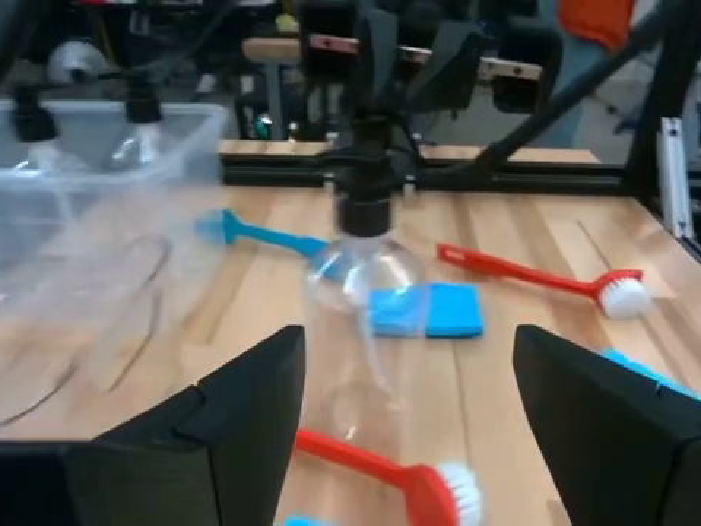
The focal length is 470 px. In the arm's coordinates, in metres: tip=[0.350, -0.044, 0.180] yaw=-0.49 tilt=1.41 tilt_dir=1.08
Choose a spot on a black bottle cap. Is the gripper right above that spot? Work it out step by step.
Black bottle cap: at (34, 124)
Where the gripper would land: below the picture
Error right in the picture ≈ -0.241 m
Error up in the picture ≈ 0.241 m
Picture right, in the arm's axes = (cos(yaw), sin(yaw)) = (cos(-0.49), sin(-0.49)) = (0.882, -0.471)
Picture up, in the arm's axes = (-sin(yaw), cos(yaw)) = (0.471, 0.882)
Move = error right × picture right + error up × picture up = -0.241 × (0.882, -0.471) + 0.241 × (0.471, 0.882) = (-0.099, 0.326) m
New position = tip + move = (0.350, -0.044) + (-0.099, 0.326) = (0.251, 0.282) m
Length of the move = √((-0.099)² + 0.326²) = 0.341 m
Lined up (within 0.02 m)? 0.341 ≥ 0.02, so no
